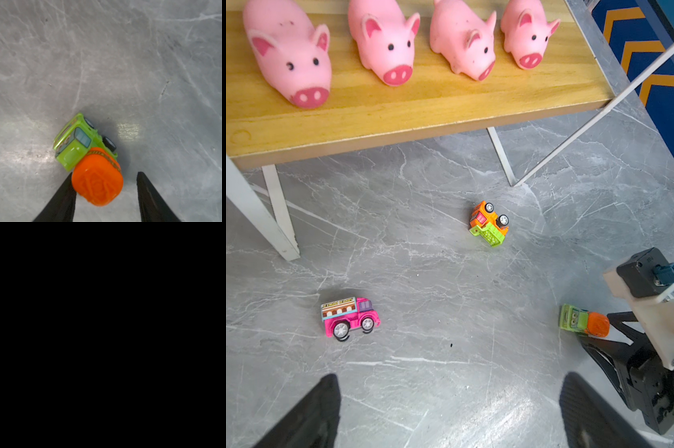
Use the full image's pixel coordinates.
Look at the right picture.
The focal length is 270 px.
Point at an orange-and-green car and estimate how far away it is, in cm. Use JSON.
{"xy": [489, 224], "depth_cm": 31.9}
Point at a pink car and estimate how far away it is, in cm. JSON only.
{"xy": [349, 318], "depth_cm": 24.2}
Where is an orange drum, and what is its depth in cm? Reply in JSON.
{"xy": [573, 320], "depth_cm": 33.9}
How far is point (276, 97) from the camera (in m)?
0.135
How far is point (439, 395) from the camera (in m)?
0.275
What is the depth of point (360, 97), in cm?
15.1
